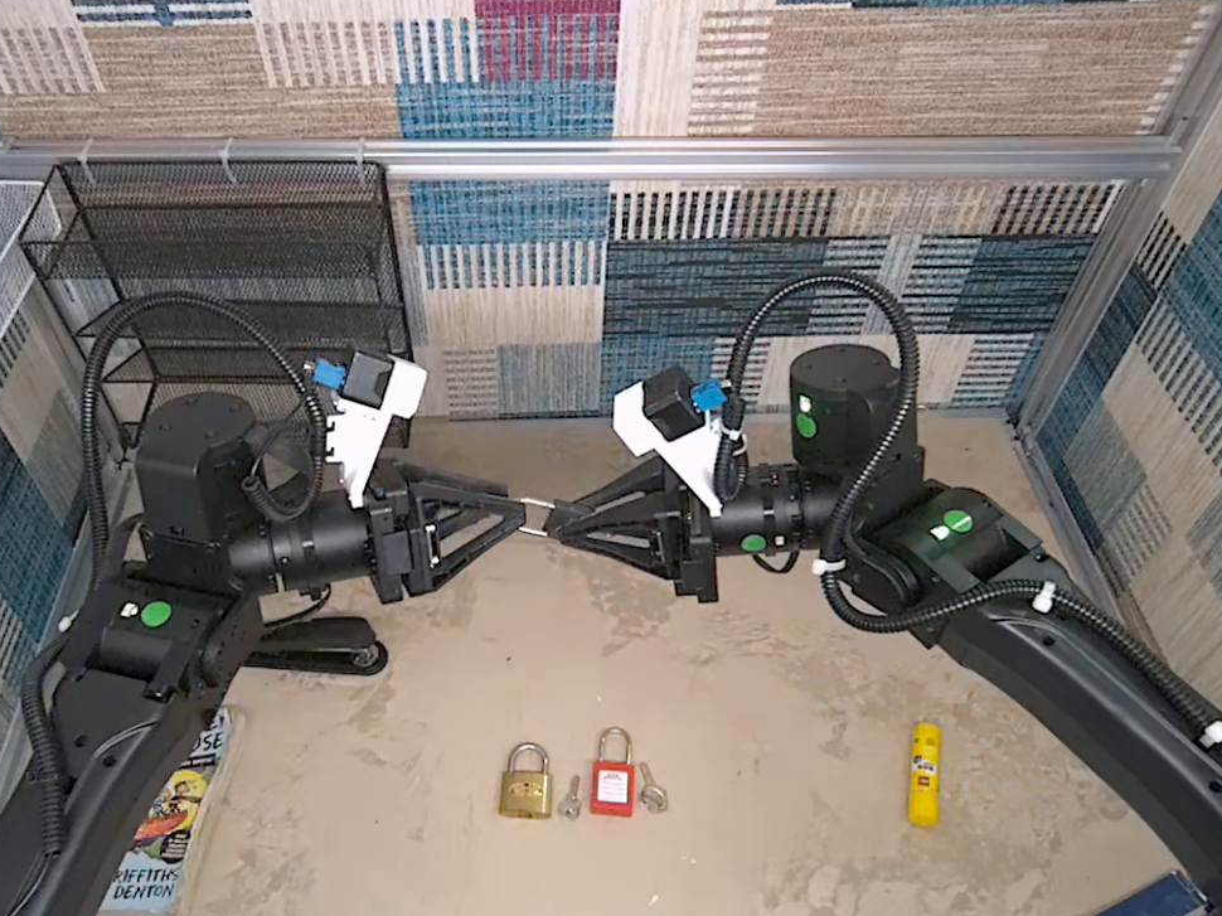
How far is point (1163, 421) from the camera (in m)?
1.028
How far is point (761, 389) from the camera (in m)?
1.264
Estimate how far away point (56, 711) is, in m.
0.472
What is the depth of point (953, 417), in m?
1.290
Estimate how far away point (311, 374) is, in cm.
56.1
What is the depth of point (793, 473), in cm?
60.5
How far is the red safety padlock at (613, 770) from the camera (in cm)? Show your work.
Edges: (613, 723), (613, 818)
Physical size ≈ 9.3 cm
Apparent size = 818 - 723 = 95 px
Focal length ≈ 960 px
Distance from the camera = focal length · physical size / apparent size = 960 · 9.3 / 95 = 94.0 cm
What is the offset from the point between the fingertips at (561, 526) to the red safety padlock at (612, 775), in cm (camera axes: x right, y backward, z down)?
5.5, -26.0, 23.9
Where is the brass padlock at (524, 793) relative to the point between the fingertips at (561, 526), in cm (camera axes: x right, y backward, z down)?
-2.8, -25.7, 25.4
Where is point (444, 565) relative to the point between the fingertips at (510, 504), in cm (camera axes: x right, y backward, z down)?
-4.0, 4.1, 3.8
